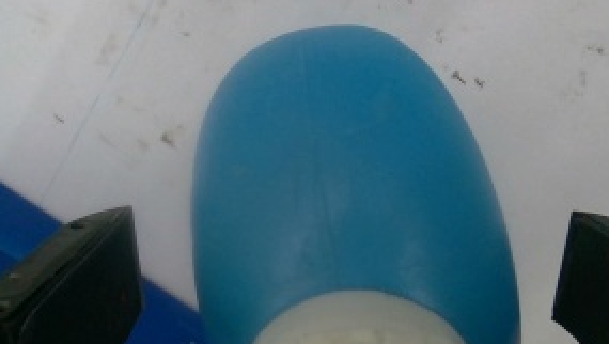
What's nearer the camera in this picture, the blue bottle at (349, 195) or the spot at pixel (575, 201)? the blue bottle at (349, 195)
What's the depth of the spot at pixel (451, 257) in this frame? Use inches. about 3.2 in
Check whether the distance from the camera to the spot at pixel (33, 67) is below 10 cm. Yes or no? no
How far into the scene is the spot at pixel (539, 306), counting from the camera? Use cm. about 24.7 cm
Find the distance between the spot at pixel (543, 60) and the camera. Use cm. about 21.7 cm
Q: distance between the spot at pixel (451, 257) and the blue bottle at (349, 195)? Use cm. about 2.2 cm
